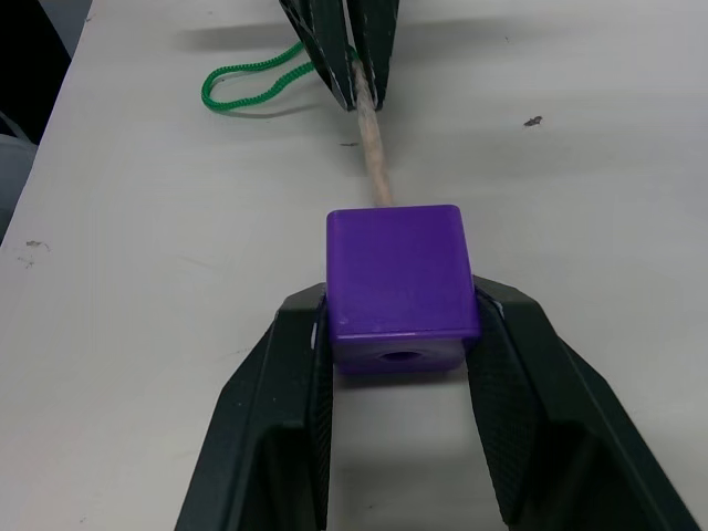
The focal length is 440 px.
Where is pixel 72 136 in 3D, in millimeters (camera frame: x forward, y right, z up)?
(151, -99, 44)

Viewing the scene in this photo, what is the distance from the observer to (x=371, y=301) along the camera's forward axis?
8.1 centimetres

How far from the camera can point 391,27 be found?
0.366 feet

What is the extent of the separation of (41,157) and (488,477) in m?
0.17

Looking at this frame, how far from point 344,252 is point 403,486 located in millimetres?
50

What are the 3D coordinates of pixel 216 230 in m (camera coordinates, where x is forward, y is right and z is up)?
(0.127, -0.041, 0.009)

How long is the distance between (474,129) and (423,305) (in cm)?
8.9

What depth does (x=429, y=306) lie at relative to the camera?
80mm

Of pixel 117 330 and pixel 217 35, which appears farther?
pixel 217 35

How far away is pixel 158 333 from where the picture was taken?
11.1 cm

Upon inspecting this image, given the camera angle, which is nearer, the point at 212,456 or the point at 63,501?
the point at 212,456

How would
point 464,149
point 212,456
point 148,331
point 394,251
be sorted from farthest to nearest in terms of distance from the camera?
point 464,149 > point 148,331 > point 394,251 > point 212,456

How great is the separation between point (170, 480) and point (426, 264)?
73 mm

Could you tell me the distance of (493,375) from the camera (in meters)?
0.07

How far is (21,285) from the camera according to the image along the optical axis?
0.394 ft

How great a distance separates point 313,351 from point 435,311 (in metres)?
0.02

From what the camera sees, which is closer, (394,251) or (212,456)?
(212,456)

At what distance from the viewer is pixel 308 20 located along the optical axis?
112mm

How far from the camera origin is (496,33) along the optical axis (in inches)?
6.79

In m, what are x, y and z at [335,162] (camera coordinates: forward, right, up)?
(0.139, -0.006, 0.032)

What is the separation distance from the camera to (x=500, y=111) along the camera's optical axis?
15.1 centimetres

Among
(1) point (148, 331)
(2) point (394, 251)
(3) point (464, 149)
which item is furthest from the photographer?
(3) point (464, 149)
